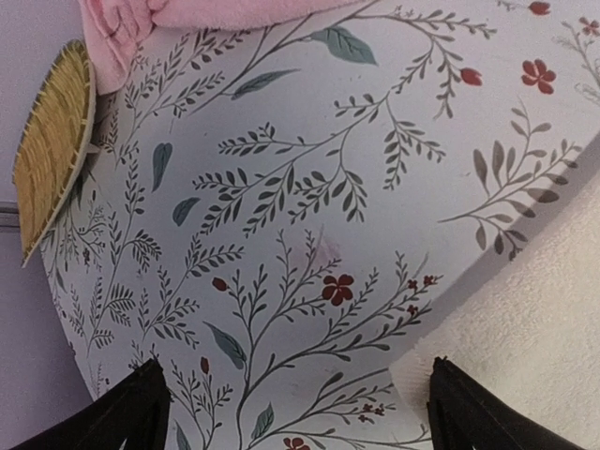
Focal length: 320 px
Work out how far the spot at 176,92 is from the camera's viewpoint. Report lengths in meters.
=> 0.188 meters
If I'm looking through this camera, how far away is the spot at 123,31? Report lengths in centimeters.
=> 19.0 centimeters
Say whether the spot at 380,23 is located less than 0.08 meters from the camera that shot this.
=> no
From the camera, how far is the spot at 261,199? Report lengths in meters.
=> 0.153 meters
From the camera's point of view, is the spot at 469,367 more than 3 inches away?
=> yes
